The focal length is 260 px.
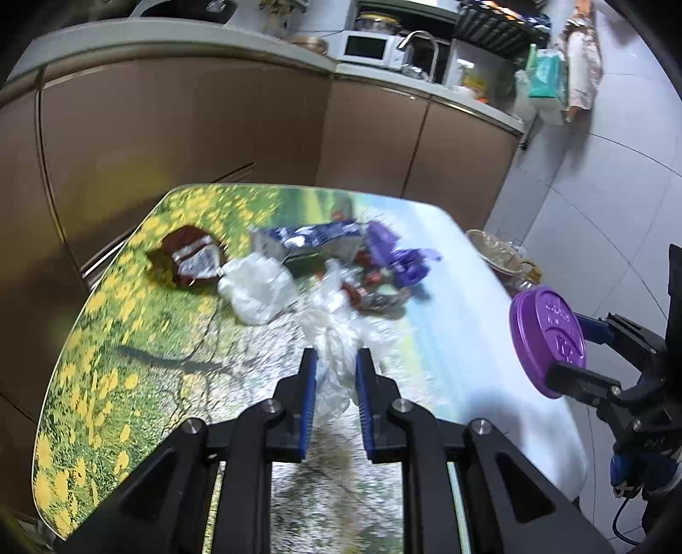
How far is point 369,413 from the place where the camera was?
3.12 inches

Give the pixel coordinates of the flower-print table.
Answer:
[107, 341]

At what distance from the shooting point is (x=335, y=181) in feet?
4.13

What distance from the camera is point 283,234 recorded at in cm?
28.6

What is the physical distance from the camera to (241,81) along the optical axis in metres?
0.45

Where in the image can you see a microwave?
(371,47)

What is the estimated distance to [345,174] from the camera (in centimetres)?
122.3

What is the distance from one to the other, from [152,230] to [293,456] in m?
0.39

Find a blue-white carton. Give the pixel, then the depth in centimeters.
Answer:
[307, 239], 28.4 centimeters

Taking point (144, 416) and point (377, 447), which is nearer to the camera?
point (377, 447)

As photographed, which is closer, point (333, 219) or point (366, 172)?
point (333, 219)

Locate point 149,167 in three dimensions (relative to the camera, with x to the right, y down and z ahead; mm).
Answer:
(-334, -213, 342)

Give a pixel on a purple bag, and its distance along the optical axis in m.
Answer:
(399, 258), 0.298 m

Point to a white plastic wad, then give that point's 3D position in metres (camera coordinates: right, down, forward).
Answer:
(256, 286), at (-0.073, -0.001, 0.230)

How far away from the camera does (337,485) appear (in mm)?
146

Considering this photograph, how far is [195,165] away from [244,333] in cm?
44.2

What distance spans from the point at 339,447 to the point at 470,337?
0.633 ft

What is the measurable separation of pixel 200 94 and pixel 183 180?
18.8cm

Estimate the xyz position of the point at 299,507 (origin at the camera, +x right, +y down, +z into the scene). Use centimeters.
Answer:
(-2.5, 14.9, 13.0)

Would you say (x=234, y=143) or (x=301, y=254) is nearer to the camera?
(x=301, y=254)

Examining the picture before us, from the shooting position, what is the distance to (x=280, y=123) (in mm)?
721

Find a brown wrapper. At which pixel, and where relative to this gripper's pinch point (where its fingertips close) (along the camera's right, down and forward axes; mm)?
[190,258], offset (-164, -67, 130)

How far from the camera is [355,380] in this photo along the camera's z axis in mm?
124
